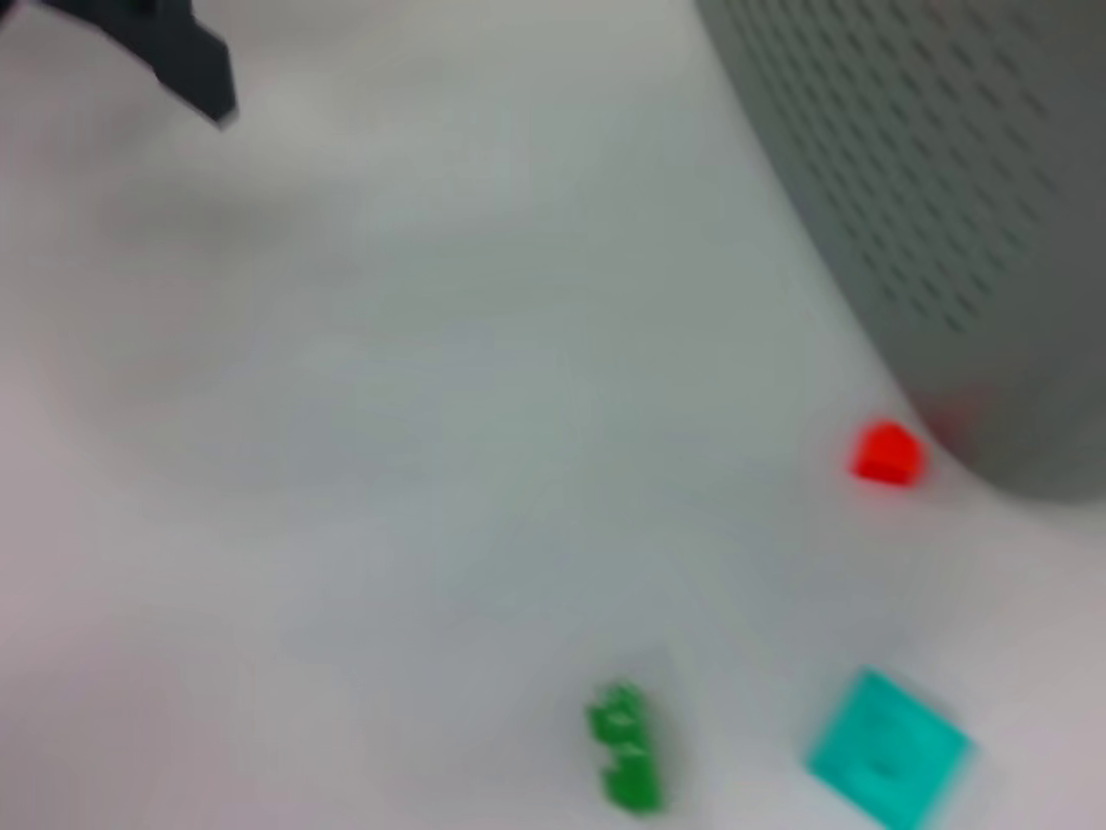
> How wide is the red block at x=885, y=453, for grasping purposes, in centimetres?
2.1
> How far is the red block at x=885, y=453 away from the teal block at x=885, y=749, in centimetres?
8.3
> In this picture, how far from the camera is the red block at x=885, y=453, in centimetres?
30.9
